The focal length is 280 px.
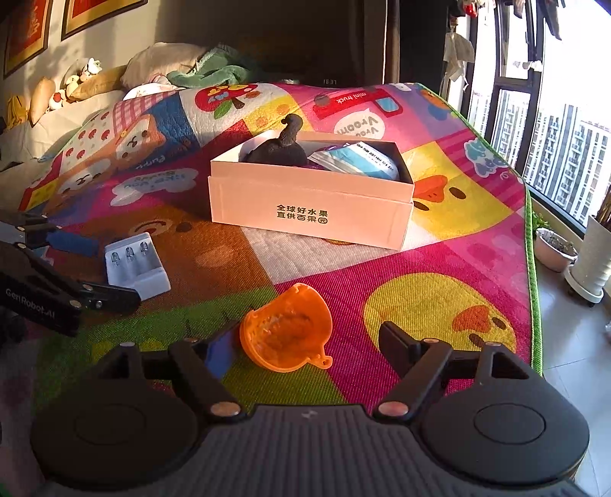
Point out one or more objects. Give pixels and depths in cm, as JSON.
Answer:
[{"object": "blue-white packet", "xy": [362, 160], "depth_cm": 27.2}]

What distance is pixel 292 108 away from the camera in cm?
45.7

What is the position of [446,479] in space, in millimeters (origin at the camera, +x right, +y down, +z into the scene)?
(24, 39, 34)

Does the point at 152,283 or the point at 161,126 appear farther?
the point at 161,126

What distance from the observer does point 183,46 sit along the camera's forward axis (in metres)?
0.899

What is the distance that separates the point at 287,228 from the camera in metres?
0.282

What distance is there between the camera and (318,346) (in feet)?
0.431

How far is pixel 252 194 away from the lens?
26.7 centimetres

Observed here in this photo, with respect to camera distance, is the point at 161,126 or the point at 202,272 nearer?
the point at 202,272

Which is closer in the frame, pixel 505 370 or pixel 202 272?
pixel 505 370

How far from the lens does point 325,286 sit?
22.2 cm

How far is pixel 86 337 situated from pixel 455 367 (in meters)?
0.220

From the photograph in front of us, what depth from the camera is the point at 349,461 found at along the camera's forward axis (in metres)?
0.042

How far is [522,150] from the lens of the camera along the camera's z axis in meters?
1.959

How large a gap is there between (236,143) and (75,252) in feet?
1.147

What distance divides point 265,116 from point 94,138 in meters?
0.490

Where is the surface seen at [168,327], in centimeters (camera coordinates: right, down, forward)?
(-9.5, 4.7, 17.4)

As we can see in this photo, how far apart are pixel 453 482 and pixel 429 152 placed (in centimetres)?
50.8
